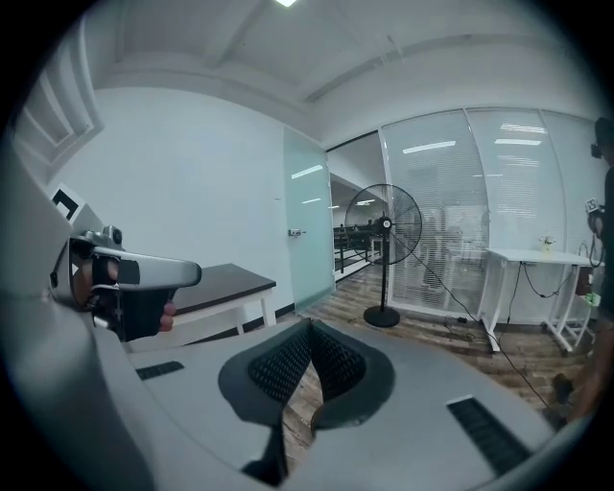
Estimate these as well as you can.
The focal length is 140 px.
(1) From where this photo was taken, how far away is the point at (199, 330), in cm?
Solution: 117.9 centimeters
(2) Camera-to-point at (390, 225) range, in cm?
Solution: 144.8 centimeters
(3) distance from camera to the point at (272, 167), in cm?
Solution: 173.1 centimeters
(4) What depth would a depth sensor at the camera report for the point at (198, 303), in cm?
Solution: 53.4 centimeters
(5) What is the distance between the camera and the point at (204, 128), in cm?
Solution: 110.2 centimeters
